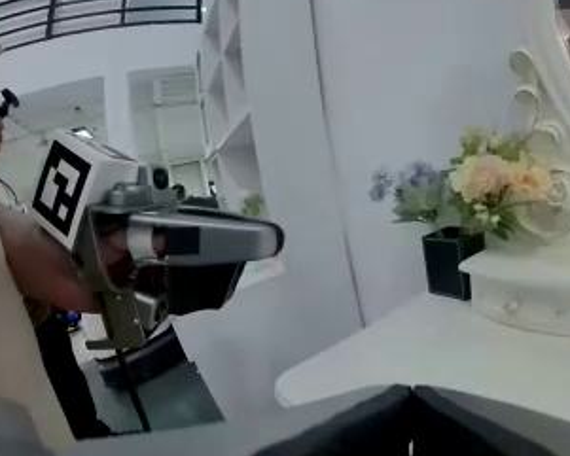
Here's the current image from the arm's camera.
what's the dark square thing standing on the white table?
a black flower pot
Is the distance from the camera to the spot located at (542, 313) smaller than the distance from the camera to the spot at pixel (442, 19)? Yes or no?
yes
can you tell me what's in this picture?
a hand-held gripper with a black and white square marker is held up near a white table with a pot of flowers on it, in a room with white walls and shelves.
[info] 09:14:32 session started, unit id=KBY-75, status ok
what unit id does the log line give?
KBY-75
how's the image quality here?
it's a bit soft and blurry, but bright enough to make things out.
